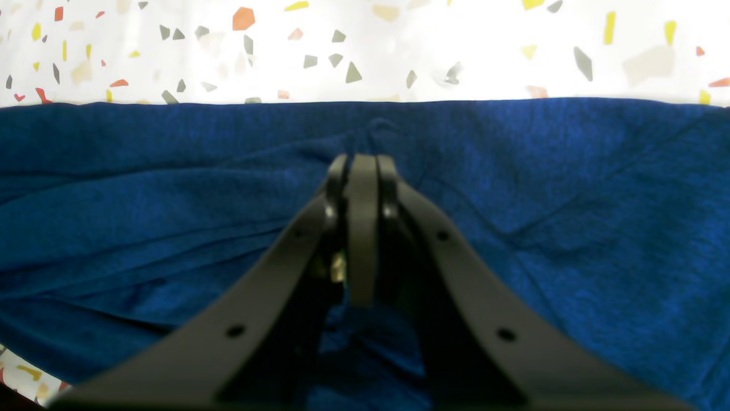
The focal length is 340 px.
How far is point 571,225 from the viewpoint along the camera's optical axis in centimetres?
14.4

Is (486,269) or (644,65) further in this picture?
(644,65)

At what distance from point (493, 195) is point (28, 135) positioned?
293 mm

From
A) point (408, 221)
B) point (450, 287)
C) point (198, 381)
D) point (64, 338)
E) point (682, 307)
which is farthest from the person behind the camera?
point (64, 338)

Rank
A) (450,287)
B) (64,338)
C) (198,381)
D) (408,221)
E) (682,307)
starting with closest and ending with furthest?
(198,381), (450,287), (408,221), (682,307), (64,338)

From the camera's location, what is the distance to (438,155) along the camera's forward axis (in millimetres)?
158

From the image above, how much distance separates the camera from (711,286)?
125 mm

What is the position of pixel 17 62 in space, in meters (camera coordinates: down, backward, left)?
(-0.098, -0.234, 0.238)

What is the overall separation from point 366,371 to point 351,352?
11 mm

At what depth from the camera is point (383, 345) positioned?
15.5cm

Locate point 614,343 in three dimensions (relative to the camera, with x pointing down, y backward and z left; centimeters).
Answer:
(5.6, -13.5, -10.1)

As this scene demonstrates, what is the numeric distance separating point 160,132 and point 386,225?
168 millimetres

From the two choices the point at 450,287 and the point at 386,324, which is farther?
the point at 386,324

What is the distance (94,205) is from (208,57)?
10.3 cm

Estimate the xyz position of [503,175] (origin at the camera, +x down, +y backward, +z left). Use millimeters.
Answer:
(-13, -151, -61)

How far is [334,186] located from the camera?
10.1 centimetres

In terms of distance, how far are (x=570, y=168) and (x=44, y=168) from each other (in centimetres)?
31.1

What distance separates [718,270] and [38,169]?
0.369m

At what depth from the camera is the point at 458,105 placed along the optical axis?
0.507 feet

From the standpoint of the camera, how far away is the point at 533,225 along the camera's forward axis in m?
0.148

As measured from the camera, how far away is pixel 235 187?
0.163 metres

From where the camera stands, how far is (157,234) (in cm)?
17.2

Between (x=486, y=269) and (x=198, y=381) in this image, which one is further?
(x=486, y=269)
